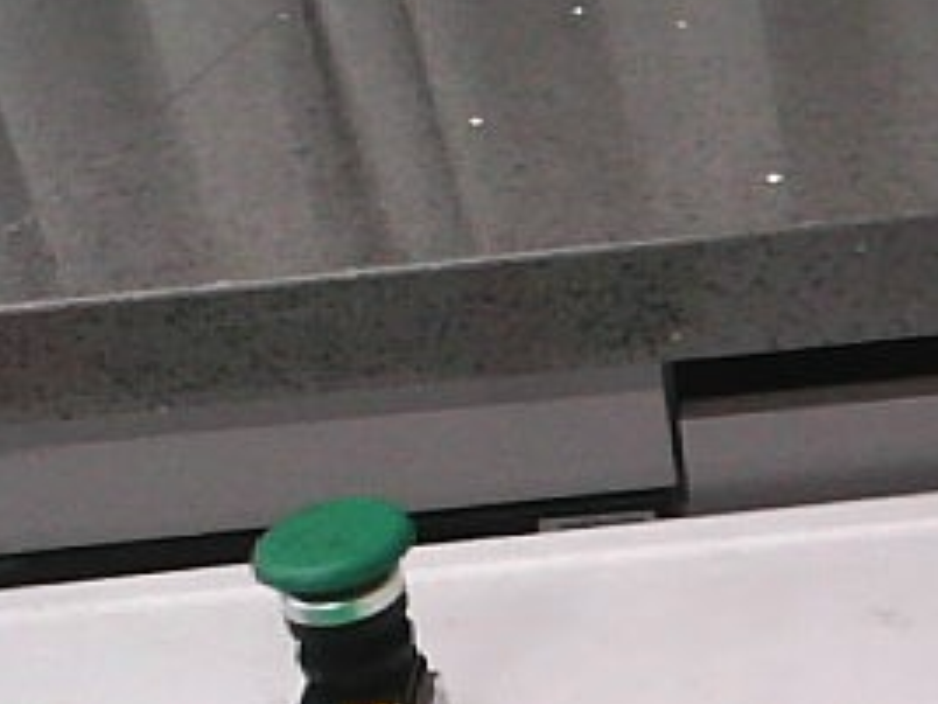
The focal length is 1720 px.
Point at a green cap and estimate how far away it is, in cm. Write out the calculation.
Position in the image: (327, 548)
Opposite edges: (261, 578), (407, 519)
Size in pixels = sqrt((407 - 261)**2 + (578 - 519)**2) = 157 px
Real size ~ 3.7 cm
Depth = focal length * real size / size in pixels = 1720 * 3.7 / 157 = 40.5 cm
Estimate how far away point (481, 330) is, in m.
0.53
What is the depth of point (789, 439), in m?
0.56
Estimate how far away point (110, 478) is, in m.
0.56
